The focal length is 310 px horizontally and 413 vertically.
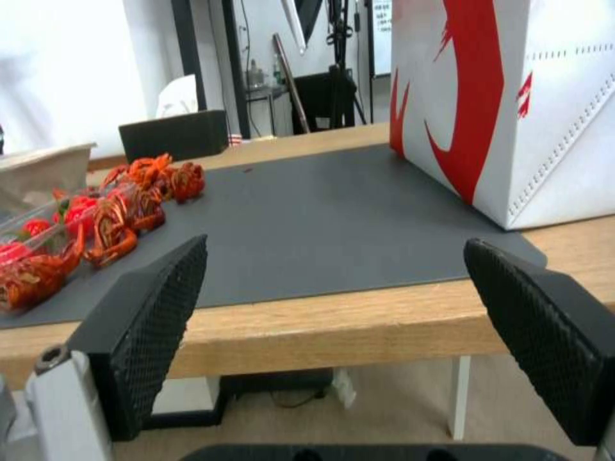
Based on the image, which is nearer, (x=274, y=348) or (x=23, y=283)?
(x=274, y=348)

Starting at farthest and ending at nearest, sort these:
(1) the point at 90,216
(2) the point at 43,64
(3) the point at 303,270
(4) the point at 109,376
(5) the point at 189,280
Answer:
(2) the point at 43,64 → (1) the point at 90,216 → (3) the point at 303,270 → (5) the point at 189,280 → (4) the point at 109,376

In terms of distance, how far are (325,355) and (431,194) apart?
0.650ft

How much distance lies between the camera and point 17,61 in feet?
2.619

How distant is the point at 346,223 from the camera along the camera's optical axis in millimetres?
294

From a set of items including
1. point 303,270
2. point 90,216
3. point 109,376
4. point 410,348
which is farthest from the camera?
point 90,216

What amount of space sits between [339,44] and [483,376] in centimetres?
158.8

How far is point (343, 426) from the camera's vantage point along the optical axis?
1050 millimetres

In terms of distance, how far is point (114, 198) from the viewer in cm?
33.6

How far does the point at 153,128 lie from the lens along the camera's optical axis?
71.7 cm

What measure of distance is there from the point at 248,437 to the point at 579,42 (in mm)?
1135

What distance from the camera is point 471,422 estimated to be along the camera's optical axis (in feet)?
3.321

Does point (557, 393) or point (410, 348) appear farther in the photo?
point (410, 348)

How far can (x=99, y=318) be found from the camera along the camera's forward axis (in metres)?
0.078

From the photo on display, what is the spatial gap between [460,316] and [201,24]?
1.100 metres

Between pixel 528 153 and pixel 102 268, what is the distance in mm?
367

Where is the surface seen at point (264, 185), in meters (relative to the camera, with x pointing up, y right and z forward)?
(0.048, -0.064, 0.451)

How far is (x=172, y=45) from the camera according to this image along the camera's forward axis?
37.56 inches

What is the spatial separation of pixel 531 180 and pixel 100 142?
954mm

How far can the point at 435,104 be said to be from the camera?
30.8cm

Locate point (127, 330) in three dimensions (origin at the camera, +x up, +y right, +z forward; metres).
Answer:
(-0.018, -0.044, 0.074)

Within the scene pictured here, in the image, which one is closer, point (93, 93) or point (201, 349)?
point (201, 349)

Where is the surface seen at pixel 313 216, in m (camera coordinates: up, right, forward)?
(0.010, 0.004, 0.319)
